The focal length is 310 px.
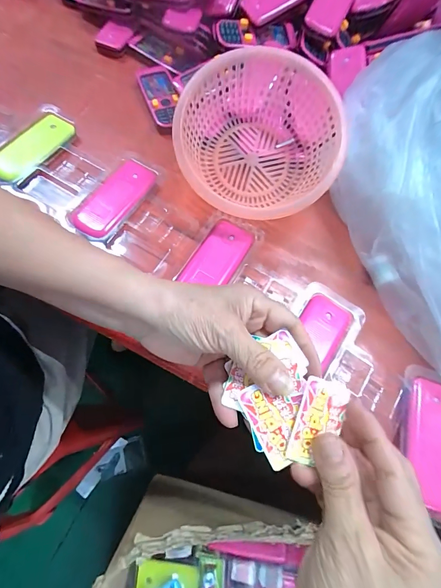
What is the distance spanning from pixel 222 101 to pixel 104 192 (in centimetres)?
16.9

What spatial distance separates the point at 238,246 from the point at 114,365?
0.671 m

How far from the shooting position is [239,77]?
0.329m

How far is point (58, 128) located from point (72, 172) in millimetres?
59

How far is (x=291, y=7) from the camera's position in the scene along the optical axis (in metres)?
0.385

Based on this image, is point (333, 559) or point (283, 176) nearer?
point (333, 559)

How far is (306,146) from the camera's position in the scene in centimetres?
35.5

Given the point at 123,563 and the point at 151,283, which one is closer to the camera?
the point at 151,283

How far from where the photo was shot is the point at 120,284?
205 mm

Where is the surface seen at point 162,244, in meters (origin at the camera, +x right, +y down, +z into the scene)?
(-0.064, -0.055, 0.336)

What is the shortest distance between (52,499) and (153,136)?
80.0cm

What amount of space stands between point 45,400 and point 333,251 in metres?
0.383

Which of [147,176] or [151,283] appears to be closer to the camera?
[151,283]

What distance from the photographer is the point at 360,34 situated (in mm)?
401

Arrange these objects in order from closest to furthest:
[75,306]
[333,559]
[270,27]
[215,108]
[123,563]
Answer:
[333,559]
[75,306]
[123,563]
[215,108]
[270,27]

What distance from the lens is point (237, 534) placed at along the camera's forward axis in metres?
0.276

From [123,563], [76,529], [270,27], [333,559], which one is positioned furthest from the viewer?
[76,529]

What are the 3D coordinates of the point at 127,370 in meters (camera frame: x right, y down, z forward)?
(-0.266, 0.217, 0.874)

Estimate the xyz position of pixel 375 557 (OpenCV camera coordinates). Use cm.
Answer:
(7.6, 13.0, 15.8)

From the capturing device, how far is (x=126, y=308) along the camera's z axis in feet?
0.681

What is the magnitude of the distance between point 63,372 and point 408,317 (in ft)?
1.325

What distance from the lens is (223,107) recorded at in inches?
13.90

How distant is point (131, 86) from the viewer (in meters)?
0.386
